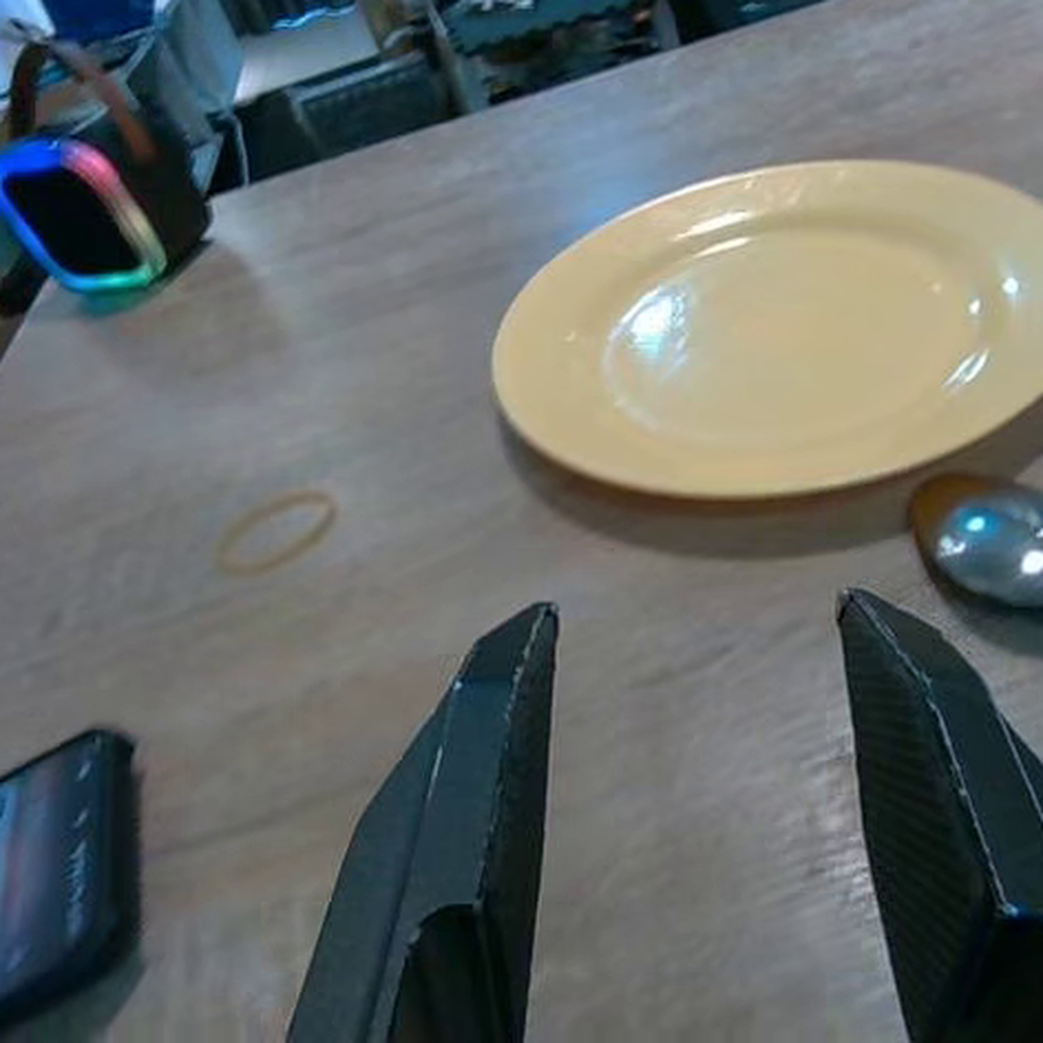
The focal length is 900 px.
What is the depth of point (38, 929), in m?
0.208
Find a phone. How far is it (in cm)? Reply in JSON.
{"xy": [23, 871], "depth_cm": 22.2}
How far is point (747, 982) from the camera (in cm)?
17.4
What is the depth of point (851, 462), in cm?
26.1
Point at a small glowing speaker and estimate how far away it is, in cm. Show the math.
Position in the image: (100, 202)
Edges: (9, 101), (173, 265)
Size in pixels = sqrt((173 - 9)^2 + (265 - 101)^2) = 232 px
True size ≈ 12.9 cm
Distance from the camera = focal length * true size / size in pixels = 900 * 12.9 / 232 = 50.0 cm
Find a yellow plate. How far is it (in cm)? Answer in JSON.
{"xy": [814, 325], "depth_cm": 32.8}
